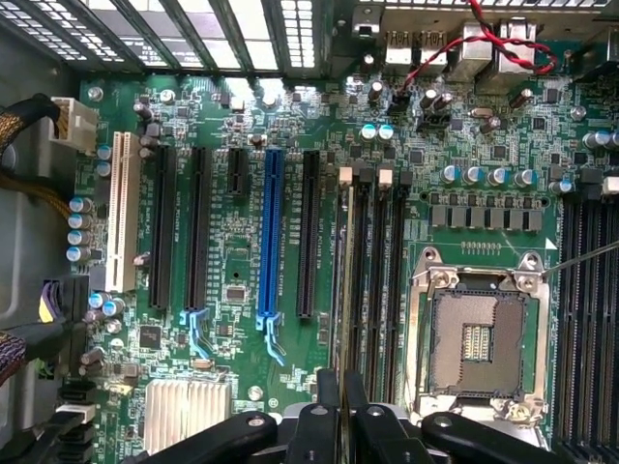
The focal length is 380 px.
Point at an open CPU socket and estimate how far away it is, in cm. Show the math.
Position in the image: (479, 343)
Edge pixels: (408, 343), (546, 350)
Span in the image = sqrt((546 - 408)^2 + (350 - 343)^2) = 138 px
Actual span: about 7.7 cm
Distance = focal length * actual span / span in the image = 380 * 7.7 / 138 = 21.2 cm
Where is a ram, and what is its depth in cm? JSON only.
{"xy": [341, 290], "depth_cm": 21.2}
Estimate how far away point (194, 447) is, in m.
0.08
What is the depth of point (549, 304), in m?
0.21
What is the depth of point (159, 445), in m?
0.21
